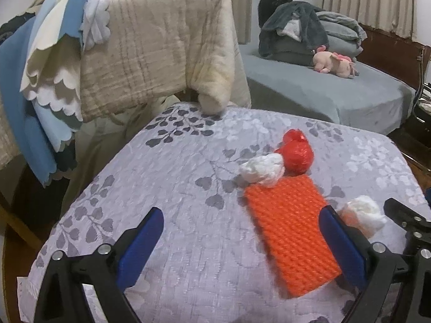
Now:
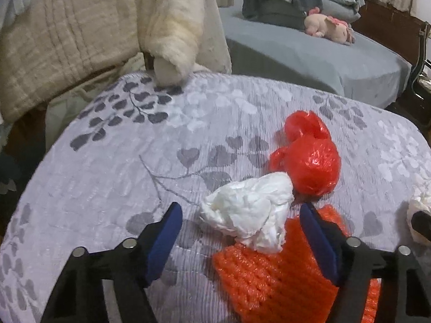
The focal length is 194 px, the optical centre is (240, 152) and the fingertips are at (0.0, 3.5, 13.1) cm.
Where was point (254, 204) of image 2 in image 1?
[264, 160]
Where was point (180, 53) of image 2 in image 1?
[221, 93]
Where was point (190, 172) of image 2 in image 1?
[230, 160]
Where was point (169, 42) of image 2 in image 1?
[214, 86]
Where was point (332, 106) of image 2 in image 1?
[318, 128]
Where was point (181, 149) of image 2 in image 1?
[225, 149]
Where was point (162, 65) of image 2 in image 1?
[208, 100]
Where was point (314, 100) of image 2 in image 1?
[306, 125]
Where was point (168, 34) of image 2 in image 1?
[213, 80]
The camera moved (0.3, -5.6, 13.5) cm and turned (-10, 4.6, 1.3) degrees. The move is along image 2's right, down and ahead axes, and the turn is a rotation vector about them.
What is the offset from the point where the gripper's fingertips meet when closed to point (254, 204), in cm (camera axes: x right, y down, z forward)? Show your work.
In image 1: (264, 160)
Lens distortion: small
With the camera's turn undone = (264, 160) rotated by (10, -4.6, -1.3) degrees = (248, 126)
Parallax in y = 126 - 204 = -78 px
Pixels from centre = 126 - 152 = -26 px
Depth = (focal length · move down - pixels from centre · move ahead) / parallax = (194 · (-5.6) - (-26) · 13.5) / (-78) = (-1086.4 - (-351)) / (-78) = -735.4 / (-78) = 9.4 cm
Right of the camera = (x - centre x) · depth / focal length = (254 - 240) · 9.4 / 194 = 0.7 cm
Down from the camera = (y - centre y) · depth / focal length = (204 - 152) · 9.4 / 194 = 2.5 cm
Offset = (right, down, depth) - fingertips = (0.7, 2.5, 9.4) - (0.0, 3.5, 13.1) = (0.7, -1.0, -3.7) cm
Between the fingers? maybe
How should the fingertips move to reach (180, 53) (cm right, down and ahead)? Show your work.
In image 1: (221, 93)
Lens distortion: too large to triangulate
Depth ≈ 20.9 cm
Right of the camera ≈ -7.5 cm
Down from the camera ≈ -12.3 cm
Offset = (right, down, depth) - fingertips = (-7.5, -12.3, 20.9) - (0.0, 3.5, 13.1) = (-7.5, -15.8, 7.8) cm
Between the fingers? no
